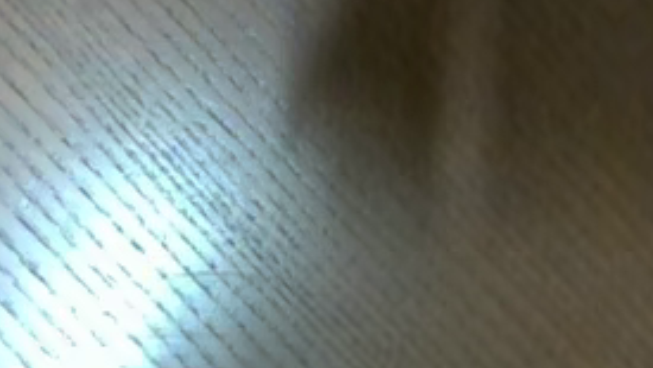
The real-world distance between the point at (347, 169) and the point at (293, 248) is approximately 24 millimeters.
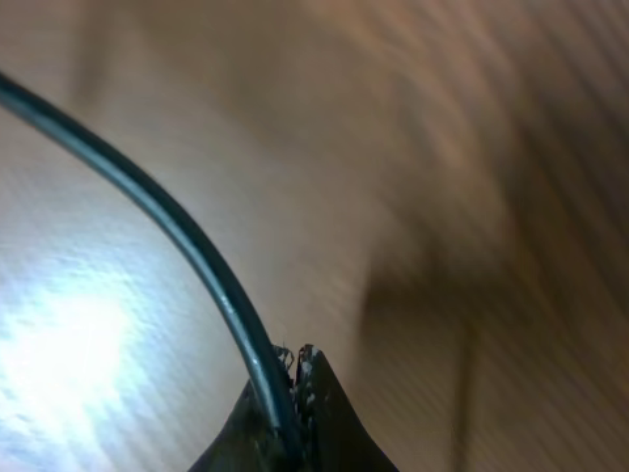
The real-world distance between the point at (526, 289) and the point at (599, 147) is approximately 58 millimeters.
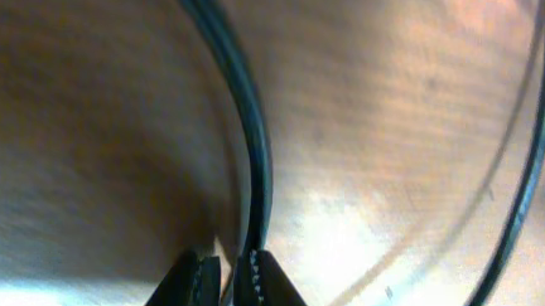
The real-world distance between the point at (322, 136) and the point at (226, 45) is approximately 37 millimeters.
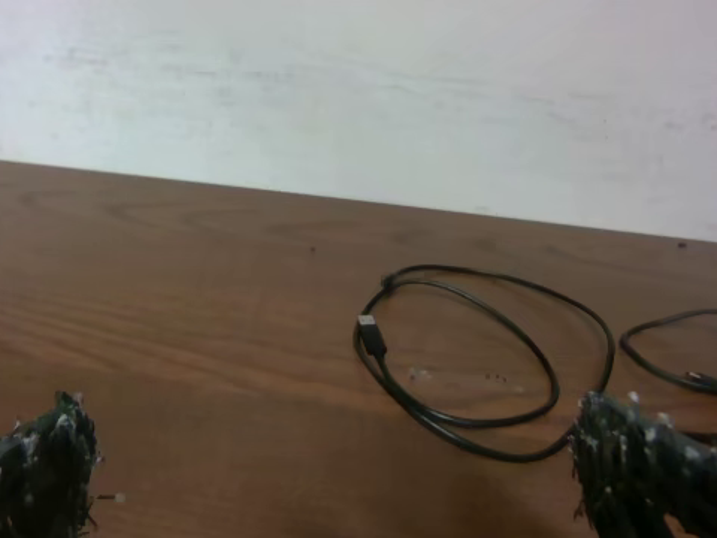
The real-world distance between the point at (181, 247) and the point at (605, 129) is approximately 480 millimeters.
